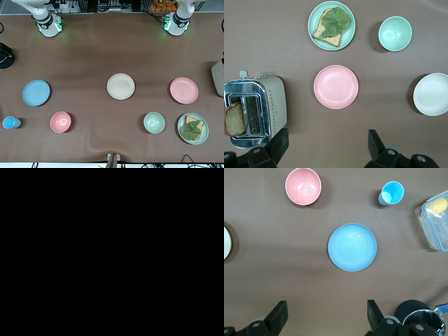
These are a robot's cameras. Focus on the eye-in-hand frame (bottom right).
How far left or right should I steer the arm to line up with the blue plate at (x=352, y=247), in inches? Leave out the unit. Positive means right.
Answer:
3.2
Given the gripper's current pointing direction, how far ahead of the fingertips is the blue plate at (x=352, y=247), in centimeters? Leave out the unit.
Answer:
42.2
